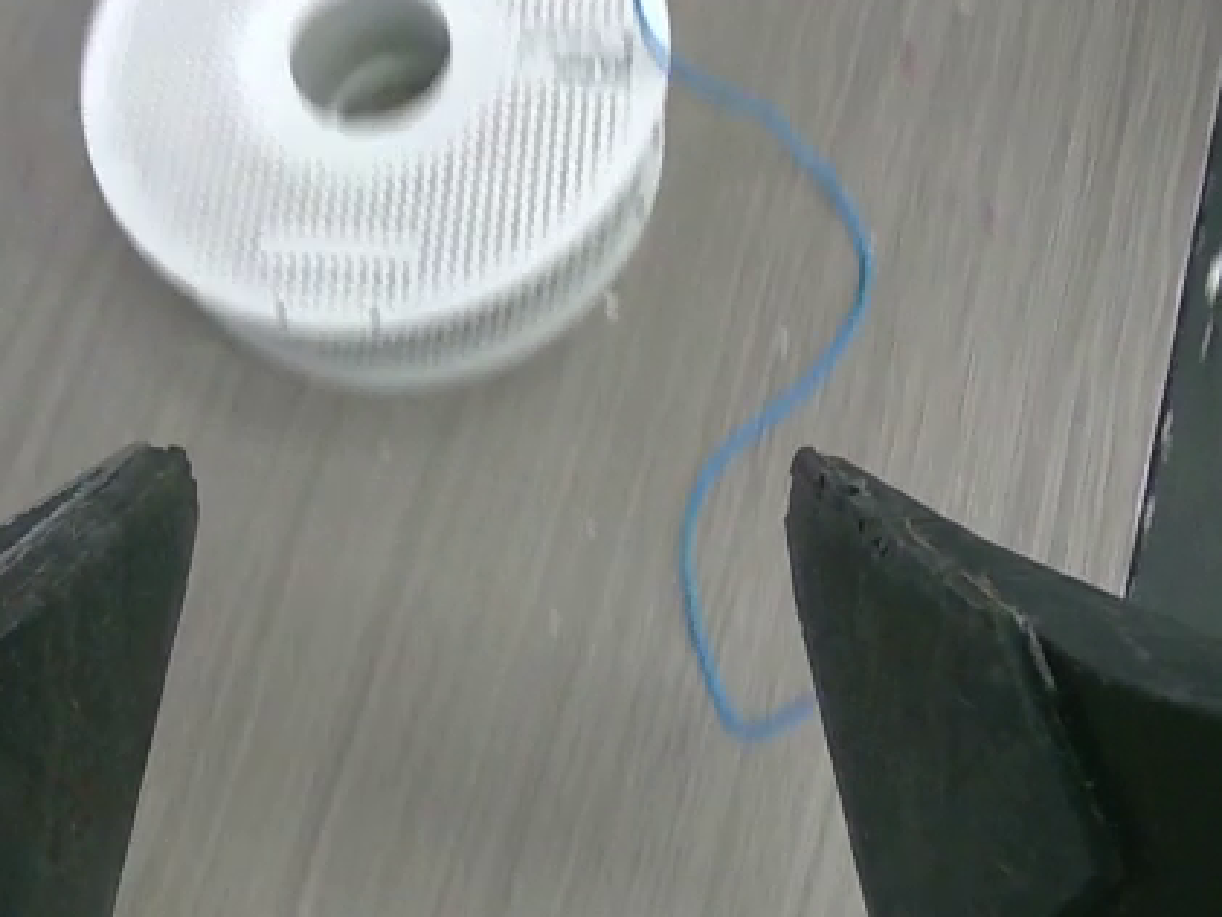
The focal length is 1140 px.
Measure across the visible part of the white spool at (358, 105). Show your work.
Actual span ≈ 18.2 cm
Edges: (102, 188), (630, 18)
Span in pixels = √((630 − 102)² + (188 − 18)²) = 555 px
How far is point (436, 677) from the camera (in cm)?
38.1
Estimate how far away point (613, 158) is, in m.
0.36
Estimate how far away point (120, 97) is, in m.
0.38
